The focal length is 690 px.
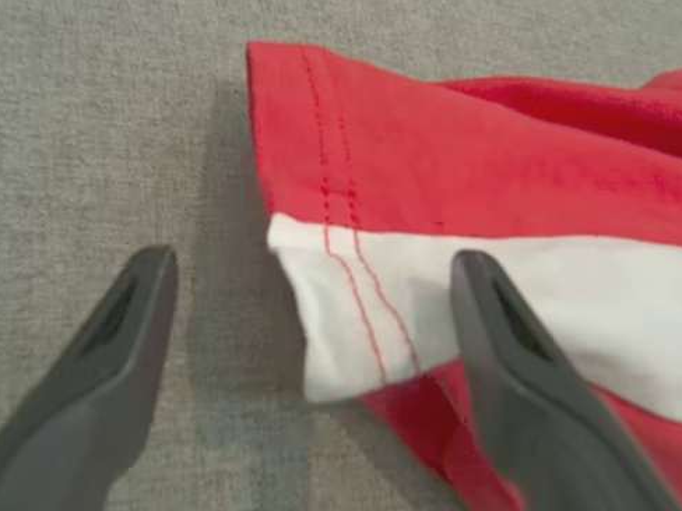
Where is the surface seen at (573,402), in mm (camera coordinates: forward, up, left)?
(79, -16, -26)

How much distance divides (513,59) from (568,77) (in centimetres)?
2.4

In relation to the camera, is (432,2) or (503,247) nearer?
(503,247)

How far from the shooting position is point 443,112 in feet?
0.479

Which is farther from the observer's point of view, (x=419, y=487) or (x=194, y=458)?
(x=419, y=487)

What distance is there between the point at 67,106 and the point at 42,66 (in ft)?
0.036

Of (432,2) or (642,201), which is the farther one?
(432,2)

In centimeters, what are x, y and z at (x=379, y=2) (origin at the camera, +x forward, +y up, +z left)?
(20.2, 7.6, -1.2)

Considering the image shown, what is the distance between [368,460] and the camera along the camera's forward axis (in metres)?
0.148

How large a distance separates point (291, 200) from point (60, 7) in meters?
0.075

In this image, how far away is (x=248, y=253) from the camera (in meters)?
0.150

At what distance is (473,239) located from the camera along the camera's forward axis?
0.444ft

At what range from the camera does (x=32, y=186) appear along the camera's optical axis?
0.131m

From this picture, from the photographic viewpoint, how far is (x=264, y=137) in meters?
0.130

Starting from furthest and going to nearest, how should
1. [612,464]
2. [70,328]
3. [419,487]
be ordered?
1. [419,487]
2. [70,328]
3. [612,464]

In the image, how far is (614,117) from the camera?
6.61 inches

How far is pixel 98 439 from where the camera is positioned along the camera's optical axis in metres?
0.073

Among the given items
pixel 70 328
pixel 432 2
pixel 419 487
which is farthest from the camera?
pixel 432 2

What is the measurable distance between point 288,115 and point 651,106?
3.56 inches

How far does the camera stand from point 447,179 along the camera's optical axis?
0.139 meters

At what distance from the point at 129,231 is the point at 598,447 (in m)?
0.098

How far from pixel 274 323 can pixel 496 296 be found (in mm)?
64

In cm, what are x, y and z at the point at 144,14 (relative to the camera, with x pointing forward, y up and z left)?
(15.9, 5.8, 4.7)
